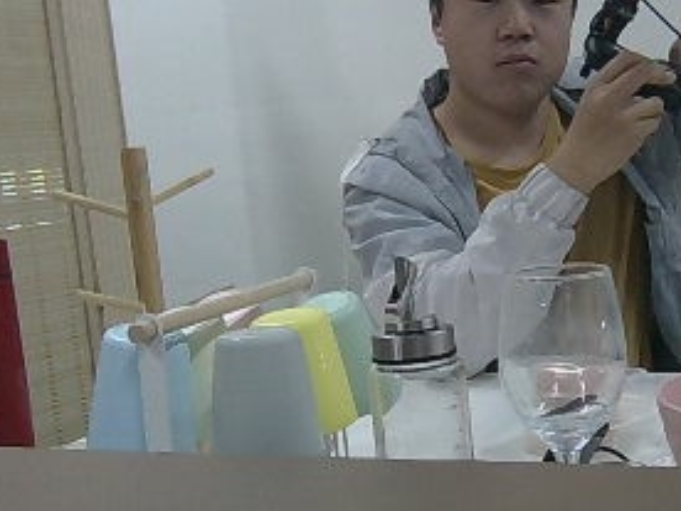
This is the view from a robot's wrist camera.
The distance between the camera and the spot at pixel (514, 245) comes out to 1.20 m.
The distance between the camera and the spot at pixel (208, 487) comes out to 0.61 m.
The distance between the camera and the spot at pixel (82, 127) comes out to 2.07 m.
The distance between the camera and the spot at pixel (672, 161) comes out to 1.31 m.
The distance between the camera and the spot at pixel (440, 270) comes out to 1.25 m.
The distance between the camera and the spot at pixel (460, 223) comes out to 1.33 m.
